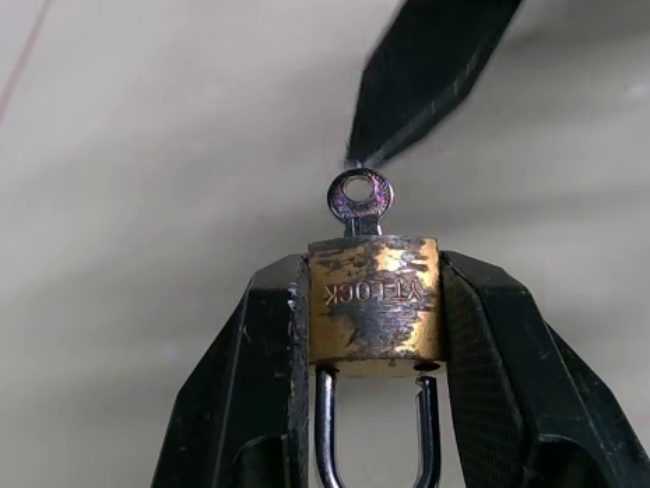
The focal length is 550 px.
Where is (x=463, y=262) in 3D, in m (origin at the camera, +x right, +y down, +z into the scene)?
(0.023, 0.003, 0.093)

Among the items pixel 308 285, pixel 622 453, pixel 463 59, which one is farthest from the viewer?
pixel 463 59

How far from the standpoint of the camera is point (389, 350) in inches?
3.41

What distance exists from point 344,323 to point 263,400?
0.03 meters

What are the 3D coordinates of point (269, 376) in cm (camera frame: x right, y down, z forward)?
(-0.7, 1.6, 6.5)

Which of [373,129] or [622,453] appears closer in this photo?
[622,453]

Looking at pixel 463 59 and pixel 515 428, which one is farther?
pixel 463 59

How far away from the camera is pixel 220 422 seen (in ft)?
0.20

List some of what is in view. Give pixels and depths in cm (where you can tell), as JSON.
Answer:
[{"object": "key", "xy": [361, 195], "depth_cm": 10.6}, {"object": "silver shackle", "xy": [372, 478]}, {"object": "brass padlock", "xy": [372, 298], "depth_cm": 8.9}]

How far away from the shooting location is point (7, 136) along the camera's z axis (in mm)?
251

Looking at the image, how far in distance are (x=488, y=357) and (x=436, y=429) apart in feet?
0.09

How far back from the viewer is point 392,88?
12.1 centimetres

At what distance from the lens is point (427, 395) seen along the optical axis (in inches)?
3.72

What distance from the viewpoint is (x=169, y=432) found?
0.06 metres

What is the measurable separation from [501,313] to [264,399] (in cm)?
3.3

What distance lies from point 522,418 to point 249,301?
3.8 cm

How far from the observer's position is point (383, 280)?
90 mm

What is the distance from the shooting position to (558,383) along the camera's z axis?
0.208 feet
